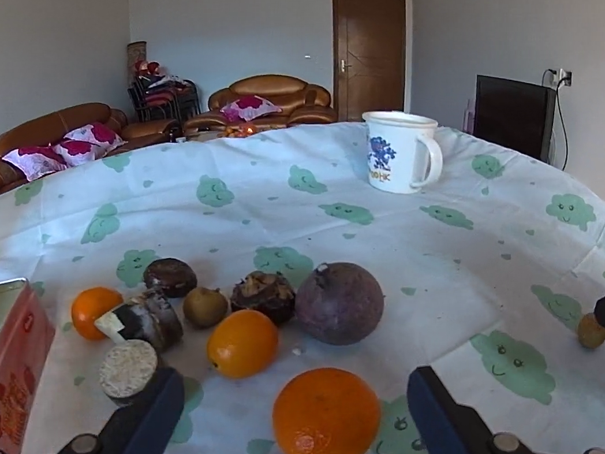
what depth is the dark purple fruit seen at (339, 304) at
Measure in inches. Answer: The dark purple fruit seen at (339, 304) sits about 7.4 in away.
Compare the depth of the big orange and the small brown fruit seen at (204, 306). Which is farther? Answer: The small brown fruit is more distant.
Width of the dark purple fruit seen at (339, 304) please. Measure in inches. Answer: My estimate is 2.0 in.
